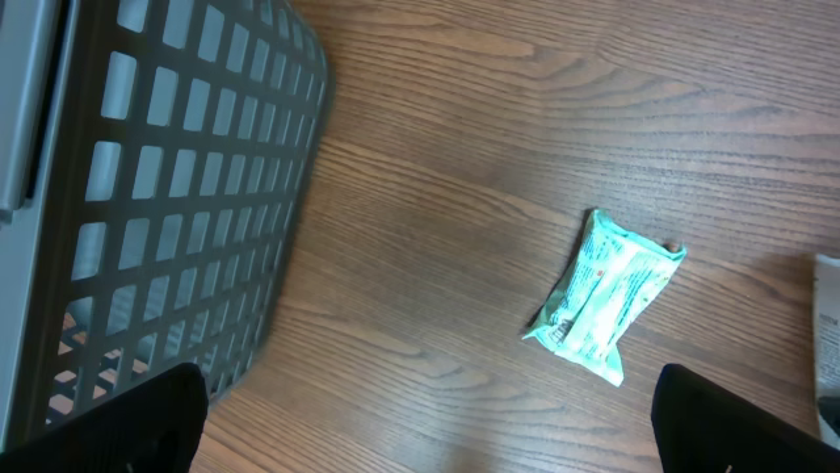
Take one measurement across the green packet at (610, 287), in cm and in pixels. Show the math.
True size ≈ 11.7 cm
Edge pixels: (572, 361), (638, 235)
Size in the image = √((638 - 572)² + (361 - 235)²) = 142 px
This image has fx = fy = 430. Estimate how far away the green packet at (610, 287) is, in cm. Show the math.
Depth = focal length × true size / size in the image = 430 × 11.7 / 142 = 35.4 cm
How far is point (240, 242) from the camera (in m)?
0.317
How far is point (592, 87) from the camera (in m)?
0.345
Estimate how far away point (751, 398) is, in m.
0.339
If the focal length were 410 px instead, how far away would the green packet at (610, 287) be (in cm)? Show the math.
Depth = focal length × true size / size in the image = 410 × 11.7 / 142 = 33.8 cm
